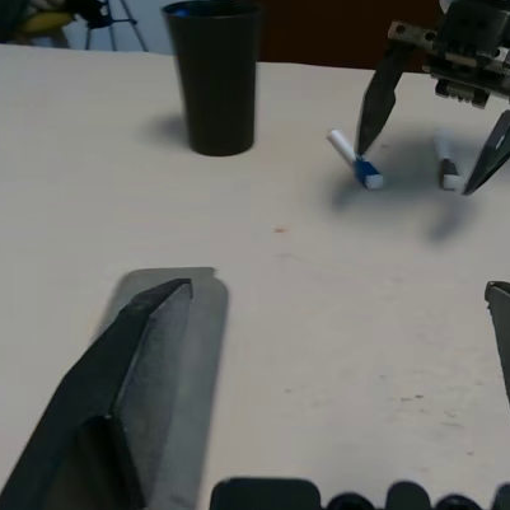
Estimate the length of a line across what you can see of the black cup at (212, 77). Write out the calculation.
Physical size ~ 13.4 cm
Opposite edges: (212, 0), (212, 155)
Size in the image = 155 - 0 = 155 px
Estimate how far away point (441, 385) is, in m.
0.23
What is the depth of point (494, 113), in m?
0.52
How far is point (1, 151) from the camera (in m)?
0.44
